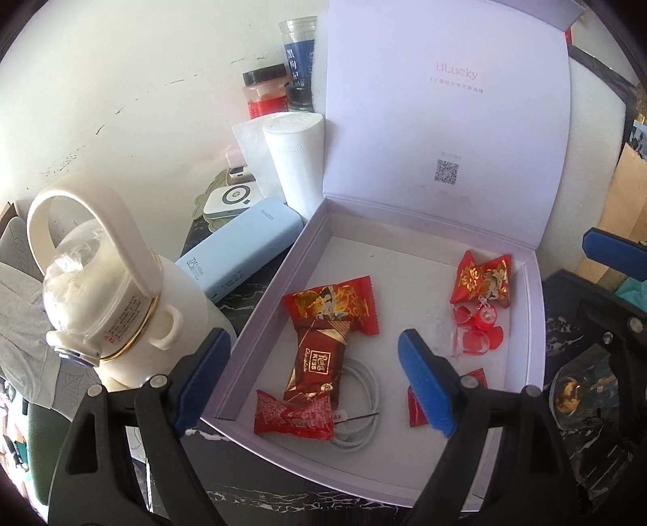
Please give distance of the white bottle located at <134, 307> from the brown chocolate bar located at <316, 364>. Give it in millimeters. Return JSON. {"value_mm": 126}
Which of the red-gold candy located at <335, 307> and the light blue power bank located at <242, 251> is the camera farther from? Return JSON. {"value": "light blue power bank"}
What's the 3D distance the red plastic fan located at <481, 328> to the surface at <252, 379>? Give it in millimeters. Return JSON. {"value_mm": 196}
how far away is the red-gold candy located at <335, 307> from the open lavender box located at <275, 291>
Give it in millimeters. Return JSON. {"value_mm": 49}
what is distance of the surface at <293, 98> to the camera
Give it in millimeters. Return JSON. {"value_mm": 215}
How far off is the red candy located at <294, 412> from the tissue roll located at <299, 158>? Give it in millimeters. Return JSON. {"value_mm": 207}
Hey, which is nearer the camera, the brown chocolate bar located at <316, 364> or the white bottle located at <134, 307>? Return JSON. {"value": "white bottle"}
